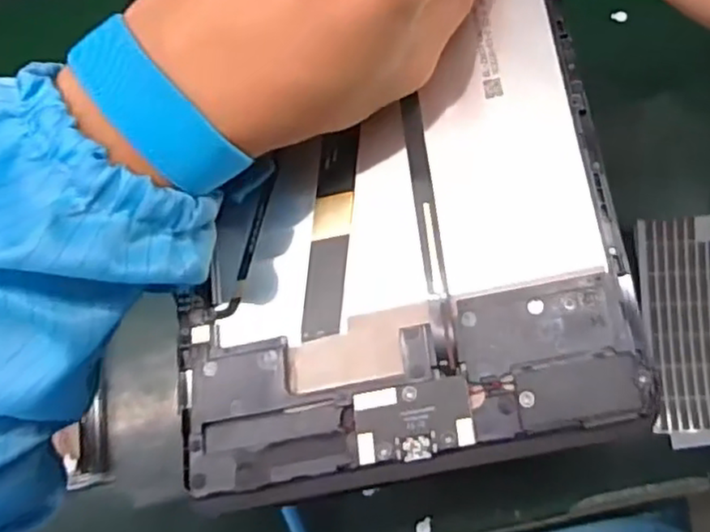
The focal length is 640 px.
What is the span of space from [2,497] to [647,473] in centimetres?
35.0

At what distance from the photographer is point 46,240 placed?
18.2cm

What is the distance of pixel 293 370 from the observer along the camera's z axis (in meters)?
0.221

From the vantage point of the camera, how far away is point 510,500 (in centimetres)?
43.5

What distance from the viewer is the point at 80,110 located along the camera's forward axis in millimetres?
192

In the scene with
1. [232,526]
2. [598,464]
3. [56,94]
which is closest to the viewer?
[56,94]

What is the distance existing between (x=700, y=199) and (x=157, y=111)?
0.436 metres

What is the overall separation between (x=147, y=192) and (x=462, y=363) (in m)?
0.104

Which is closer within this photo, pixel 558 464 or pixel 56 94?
pixel 56 94

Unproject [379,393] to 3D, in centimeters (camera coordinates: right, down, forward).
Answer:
(1.0, 3.9, 21.1)

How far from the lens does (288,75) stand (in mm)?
181

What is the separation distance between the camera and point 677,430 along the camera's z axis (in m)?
0.413

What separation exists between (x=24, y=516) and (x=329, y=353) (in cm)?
15.8

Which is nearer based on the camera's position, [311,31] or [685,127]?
[311,31]

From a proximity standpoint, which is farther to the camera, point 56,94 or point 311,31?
point 56,94

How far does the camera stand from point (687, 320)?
1.351 feet

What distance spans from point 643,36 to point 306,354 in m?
0.407

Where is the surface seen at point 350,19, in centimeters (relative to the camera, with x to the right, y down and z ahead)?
(-0.1, -6.7, 17.0)

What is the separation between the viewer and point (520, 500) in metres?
0.435

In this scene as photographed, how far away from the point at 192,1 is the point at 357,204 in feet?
0.272

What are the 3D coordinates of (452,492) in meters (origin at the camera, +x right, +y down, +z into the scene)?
(0.069, 0.149, 0.448)

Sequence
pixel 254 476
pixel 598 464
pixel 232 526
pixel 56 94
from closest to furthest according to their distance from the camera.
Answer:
pixel 56 94 → pixel 254 476 → pixel 598 464 → pixel 232 526

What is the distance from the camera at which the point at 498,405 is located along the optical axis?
19.8 cm
